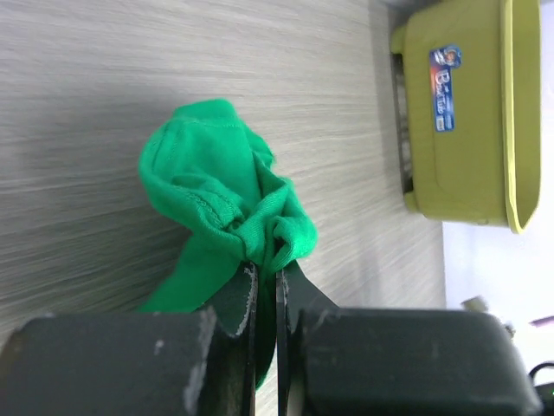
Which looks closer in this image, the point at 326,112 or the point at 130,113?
the point at 130,113

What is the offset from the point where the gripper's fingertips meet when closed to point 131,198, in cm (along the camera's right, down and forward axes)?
(-10.7, -2.6, 10.6)

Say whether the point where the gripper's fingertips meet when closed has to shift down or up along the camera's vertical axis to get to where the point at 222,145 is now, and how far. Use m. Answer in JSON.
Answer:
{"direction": "up", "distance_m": 0.052}

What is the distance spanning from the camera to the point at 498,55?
1.444ft

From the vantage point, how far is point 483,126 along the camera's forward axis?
472 millimetres

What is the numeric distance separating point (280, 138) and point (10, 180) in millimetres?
243

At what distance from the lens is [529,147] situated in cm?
64.8

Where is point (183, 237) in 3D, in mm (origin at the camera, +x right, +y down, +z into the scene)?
(-79, 24, 288)

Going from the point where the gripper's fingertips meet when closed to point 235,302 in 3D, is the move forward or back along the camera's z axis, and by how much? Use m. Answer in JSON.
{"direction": "back", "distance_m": 0.066}

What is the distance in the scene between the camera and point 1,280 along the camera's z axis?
0.200m

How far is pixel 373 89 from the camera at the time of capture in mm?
515

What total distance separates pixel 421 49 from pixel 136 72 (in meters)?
0.439

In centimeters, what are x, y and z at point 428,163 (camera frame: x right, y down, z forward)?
(24.5, -7.5, 54.8)

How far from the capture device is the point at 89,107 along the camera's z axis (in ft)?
0.764

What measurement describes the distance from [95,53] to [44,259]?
144 mm

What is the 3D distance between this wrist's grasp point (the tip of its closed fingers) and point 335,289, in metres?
0.324

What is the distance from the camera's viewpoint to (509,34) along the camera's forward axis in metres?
0.428

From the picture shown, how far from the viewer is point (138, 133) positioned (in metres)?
0.258

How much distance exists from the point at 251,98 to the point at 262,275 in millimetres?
265

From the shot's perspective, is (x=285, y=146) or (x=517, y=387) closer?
(x=517, y=387)

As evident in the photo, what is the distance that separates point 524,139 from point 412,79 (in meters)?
0.297

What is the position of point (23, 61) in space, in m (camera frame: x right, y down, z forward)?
(-0.156, -0.091, 0.207)

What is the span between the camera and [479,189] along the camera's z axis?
1.639 ft

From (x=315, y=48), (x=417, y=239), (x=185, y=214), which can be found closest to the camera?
(x=185, y=214)

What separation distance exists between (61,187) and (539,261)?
827mm

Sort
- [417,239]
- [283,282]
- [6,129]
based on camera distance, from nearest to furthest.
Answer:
[283,282] → [6,129] → [417,239]

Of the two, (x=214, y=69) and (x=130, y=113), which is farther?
(x=214, y=69)
